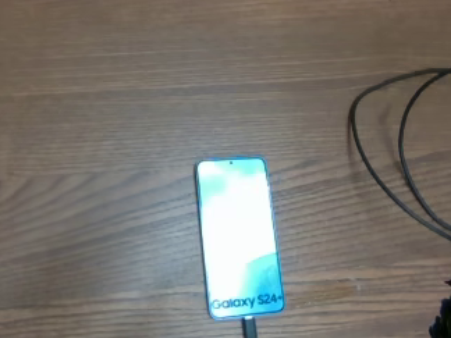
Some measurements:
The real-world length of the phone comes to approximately 15.6 centimeters.
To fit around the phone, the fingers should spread 7.4 centimeters.
